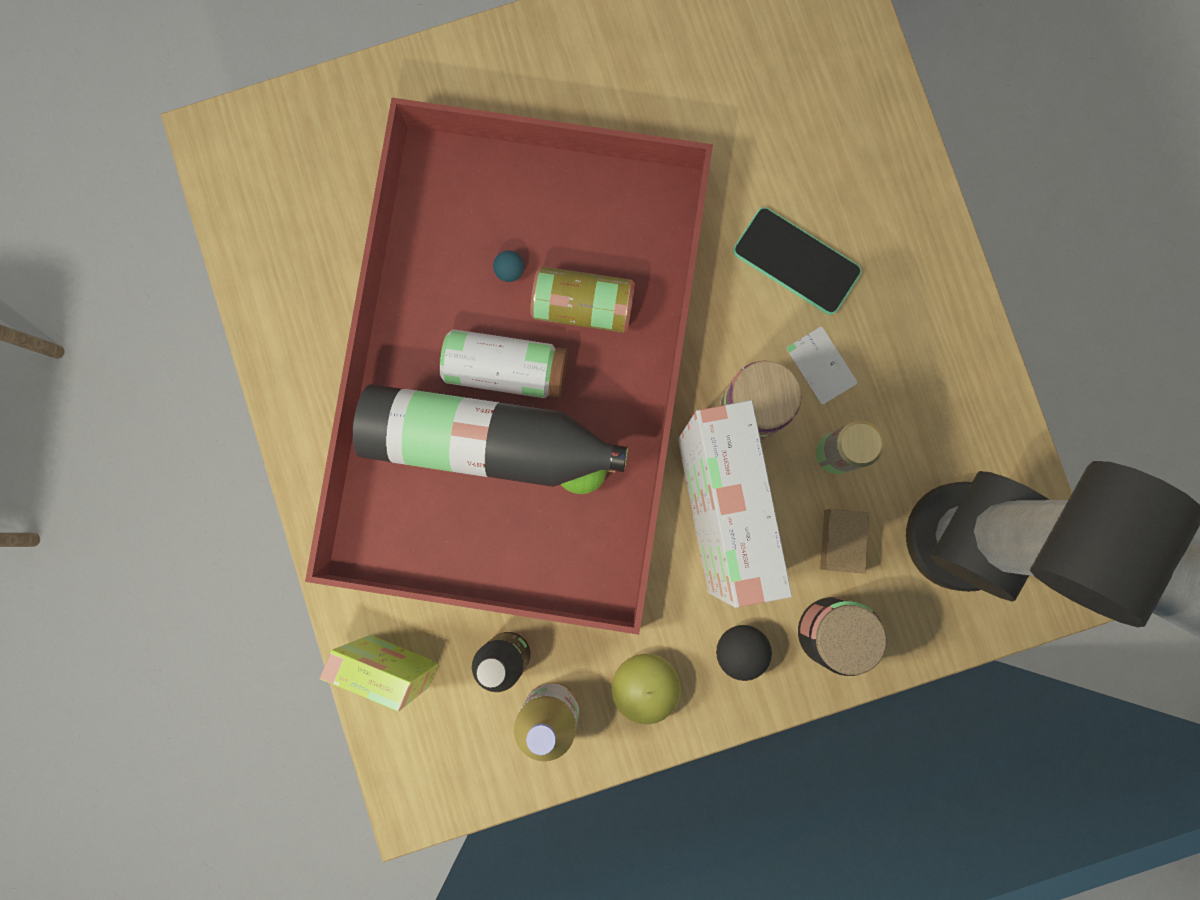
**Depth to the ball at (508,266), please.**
129cm

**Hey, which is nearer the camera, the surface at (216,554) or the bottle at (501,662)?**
the bottle at (501,662)

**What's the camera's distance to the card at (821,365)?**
132cm

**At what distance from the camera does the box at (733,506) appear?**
101cm

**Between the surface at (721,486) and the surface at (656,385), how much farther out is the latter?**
30cm

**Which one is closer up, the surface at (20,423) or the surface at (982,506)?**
the surface at (982,506)

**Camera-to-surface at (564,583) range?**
130cm

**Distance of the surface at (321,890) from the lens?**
200cm

